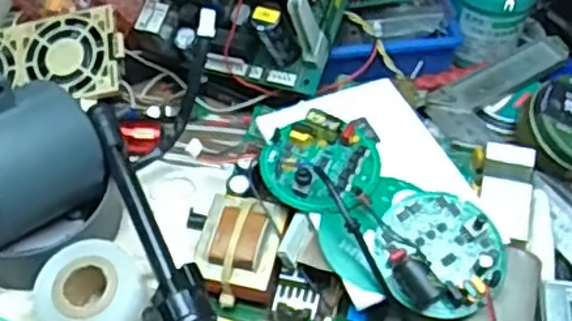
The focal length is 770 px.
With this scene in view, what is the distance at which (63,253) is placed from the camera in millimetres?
439

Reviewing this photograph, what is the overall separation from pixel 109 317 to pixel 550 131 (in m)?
0.304

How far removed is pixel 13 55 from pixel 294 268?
0.249m

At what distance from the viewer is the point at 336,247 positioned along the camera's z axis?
43.6cm

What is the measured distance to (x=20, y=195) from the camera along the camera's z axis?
0.425 meters

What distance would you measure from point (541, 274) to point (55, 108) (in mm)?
296

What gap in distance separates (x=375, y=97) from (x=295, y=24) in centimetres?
7.2

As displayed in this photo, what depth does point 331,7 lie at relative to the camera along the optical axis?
52.4cm

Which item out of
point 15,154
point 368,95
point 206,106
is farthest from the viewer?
point 206,106

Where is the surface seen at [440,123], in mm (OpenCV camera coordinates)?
(107, -26, 539)

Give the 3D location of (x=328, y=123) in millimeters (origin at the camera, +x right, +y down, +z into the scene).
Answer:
(26, -23, 466)

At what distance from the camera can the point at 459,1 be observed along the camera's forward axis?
577 millimetres

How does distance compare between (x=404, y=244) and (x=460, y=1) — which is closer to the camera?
(x=404, y=244)

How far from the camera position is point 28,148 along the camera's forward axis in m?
0.424

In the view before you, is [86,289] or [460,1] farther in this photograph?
[460,1]

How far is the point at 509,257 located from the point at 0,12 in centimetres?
37.5

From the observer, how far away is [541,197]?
1.587 feet

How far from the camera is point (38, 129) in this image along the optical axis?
43.1 cm

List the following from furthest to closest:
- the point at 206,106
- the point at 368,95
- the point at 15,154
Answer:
the point at 206,106, the point at 368,95, the point at 15,154

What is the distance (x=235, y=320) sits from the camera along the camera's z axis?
1.486 ft

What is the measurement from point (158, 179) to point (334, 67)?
5.96 inches

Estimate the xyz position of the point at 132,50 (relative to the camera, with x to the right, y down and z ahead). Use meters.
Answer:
(-0.113, -0.082, 0.562)

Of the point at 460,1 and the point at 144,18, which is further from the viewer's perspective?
the point at 460,1
